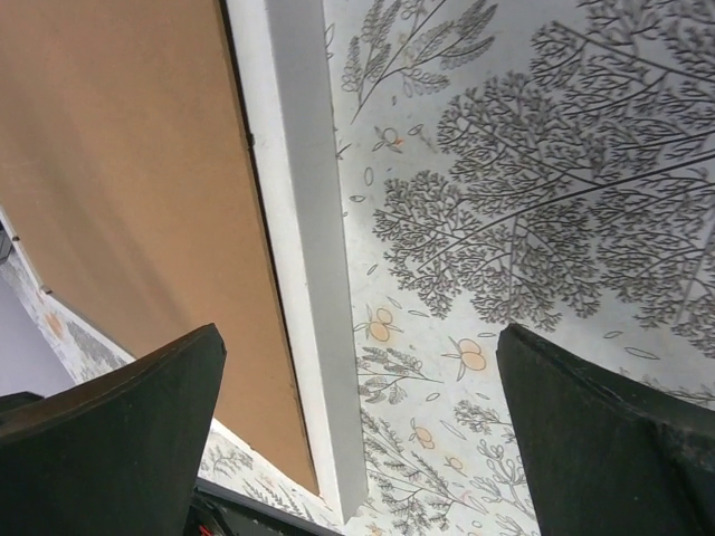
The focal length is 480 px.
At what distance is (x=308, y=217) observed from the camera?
188 millimetres

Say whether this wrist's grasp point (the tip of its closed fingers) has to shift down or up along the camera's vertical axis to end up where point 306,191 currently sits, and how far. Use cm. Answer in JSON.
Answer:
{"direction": "up", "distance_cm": 4.9}

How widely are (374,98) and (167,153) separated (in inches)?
4.17

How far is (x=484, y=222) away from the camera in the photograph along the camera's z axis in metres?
0.160

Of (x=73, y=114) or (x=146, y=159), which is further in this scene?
(x=73, y=114)

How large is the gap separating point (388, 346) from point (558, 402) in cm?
12.6

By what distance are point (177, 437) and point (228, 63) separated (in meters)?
0.119

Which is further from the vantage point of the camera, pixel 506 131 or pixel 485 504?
pixel 485 504

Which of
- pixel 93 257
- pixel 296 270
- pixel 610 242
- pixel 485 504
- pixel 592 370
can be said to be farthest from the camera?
pixel 93 257

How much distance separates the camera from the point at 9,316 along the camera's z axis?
2.631 feet

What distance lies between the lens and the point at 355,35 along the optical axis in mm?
158

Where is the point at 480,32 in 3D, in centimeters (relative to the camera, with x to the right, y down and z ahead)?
(3.4, -6.5, 13.3)

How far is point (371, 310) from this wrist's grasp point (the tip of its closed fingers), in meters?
0.070

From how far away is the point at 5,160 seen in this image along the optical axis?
384 millimetres

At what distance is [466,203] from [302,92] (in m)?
0.068

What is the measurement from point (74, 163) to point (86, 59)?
0.088m

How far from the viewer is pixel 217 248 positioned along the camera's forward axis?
227 millimetres

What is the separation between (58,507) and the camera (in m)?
0.069

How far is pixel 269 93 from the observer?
0.161 m

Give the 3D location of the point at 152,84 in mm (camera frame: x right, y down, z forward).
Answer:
(-85, -76, 201)

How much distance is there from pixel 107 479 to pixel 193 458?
1.63 inches

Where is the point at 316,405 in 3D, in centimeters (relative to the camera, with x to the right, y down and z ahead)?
(-2.0, 6.9, 24.1)

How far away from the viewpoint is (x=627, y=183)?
0.127 m

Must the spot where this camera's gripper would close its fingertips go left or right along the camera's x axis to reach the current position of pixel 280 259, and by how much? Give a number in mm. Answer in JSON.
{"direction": "left", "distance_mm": 32}

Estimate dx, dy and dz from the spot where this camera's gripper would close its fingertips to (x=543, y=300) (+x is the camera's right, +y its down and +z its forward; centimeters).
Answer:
(6.1, -0.9, 1.0)

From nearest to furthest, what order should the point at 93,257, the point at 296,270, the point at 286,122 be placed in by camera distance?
1. the point at 286,122
2. the point at 296,270
3. the point at 93,257

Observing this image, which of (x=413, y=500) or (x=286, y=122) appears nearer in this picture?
(x=286, y=122)
